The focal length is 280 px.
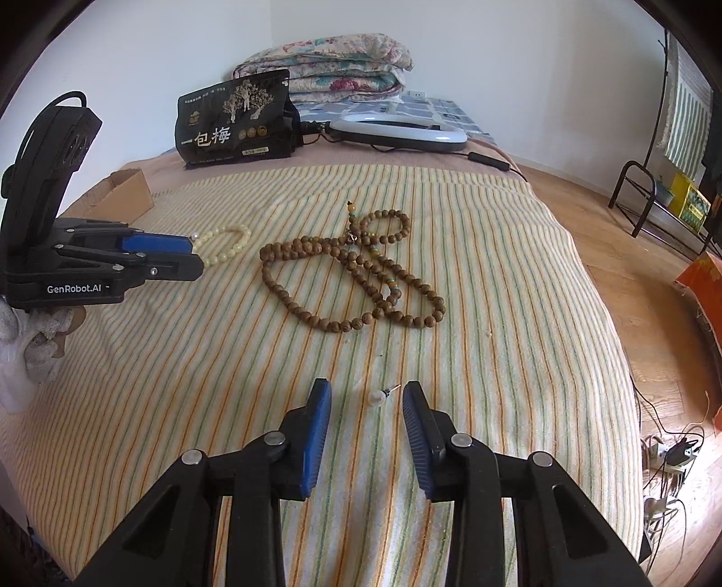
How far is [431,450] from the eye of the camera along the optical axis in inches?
2.83

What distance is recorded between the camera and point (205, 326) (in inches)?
6.47

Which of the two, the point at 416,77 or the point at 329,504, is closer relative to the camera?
the point at 329,504

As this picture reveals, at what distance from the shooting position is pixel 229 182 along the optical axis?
1.023 feet

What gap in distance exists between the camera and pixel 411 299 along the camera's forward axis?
175 mm

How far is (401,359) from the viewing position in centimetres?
14.9

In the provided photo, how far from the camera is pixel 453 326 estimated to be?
16.2 cm

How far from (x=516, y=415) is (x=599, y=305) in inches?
5.98

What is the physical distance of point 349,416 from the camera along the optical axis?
12.9 cm

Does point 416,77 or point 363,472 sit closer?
point 363,472

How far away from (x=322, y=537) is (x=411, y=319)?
0.125m

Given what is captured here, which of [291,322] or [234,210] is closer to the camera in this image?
[291,322]

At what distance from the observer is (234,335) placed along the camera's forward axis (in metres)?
0.160

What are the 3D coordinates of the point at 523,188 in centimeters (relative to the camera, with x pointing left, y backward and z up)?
(-21.0, -29.4, 16.5)

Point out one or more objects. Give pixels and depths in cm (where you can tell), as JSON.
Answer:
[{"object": "striped yellow-green-orange blanket", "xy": [497, 280], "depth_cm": 18.7}, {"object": "long brown wooden bead necklace", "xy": [352, 271]}, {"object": "cream bead bracelet", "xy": [226, 244]}, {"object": "thin metal post", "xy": [377, 398], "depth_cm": 13.4}]

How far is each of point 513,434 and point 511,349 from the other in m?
0.053

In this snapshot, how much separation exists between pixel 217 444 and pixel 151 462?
0.047 metres

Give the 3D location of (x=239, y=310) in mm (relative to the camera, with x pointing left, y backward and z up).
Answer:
(82, -172, 2)
